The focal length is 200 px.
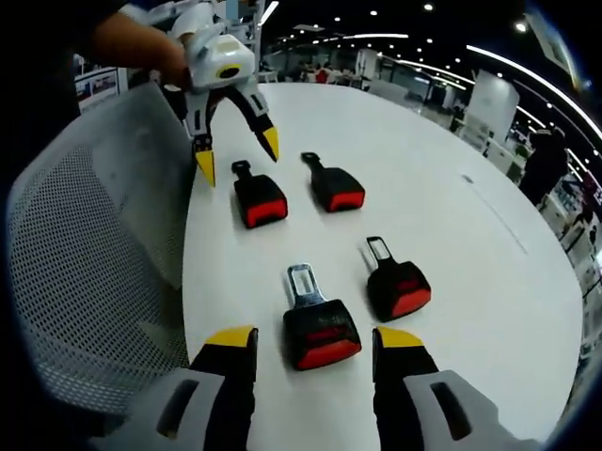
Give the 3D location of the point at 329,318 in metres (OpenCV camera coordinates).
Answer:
(0.017, 0.062, 0.138)

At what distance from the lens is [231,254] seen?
0.20 metres

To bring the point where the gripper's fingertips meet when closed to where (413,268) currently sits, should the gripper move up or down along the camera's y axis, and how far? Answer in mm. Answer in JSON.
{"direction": "up", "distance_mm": 29}

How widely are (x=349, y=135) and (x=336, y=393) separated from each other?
50.6cm

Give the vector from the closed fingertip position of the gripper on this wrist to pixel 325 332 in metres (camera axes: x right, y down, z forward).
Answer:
(0.010, 0.008, 0.004)

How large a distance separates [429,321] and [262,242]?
0.20 m

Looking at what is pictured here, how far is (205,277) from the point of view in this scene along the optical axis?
17.5cm

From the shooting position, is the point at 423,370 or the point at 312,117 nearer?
the point at 423,370

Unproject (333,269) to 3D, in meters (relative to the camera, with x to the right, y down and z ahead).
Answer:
(0.027, 0.035, 0.197)

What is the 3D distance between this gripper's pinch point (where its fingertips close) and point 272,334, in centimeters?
4.5

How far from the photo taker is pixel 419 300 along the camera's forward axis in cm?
15.3

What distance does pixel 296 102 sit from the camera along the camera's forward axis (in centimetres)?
68.2

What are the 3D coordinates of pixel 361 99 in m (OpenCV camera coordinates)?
(0.324, -0.799, 0.956)

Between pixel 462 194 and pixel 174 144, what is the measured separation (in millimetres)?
583

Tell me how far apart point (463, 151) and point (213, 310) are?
978 mm

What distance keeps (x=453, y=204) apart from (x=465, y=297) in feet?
0.67

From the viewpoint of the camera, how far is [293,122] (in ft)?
1.60

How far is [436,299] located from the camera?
17.9cm

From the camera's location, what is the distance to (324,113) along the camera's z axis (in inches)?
23.18

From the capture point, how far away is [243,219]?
8.85 inches

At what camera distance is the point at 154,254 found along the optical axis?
0.18 metres

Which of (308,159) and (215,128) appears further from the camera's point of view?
(215,128)

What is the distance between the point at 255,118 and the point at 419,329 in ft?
1.02

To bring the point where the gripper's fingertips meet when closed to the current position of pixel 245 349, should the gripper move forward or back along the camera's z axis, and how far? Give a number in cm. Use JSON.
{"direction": "back", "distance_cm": 4.8}

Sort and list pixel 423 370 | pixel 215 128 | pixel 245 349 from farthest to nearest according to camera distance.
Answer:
1. pixel 215 128
2. pixel 245 349
3. pixel 423 370

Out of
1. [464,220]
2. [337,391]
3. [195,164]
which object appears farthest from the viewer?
[195,164]

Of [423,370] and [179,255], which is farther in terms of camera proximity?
[179,255]
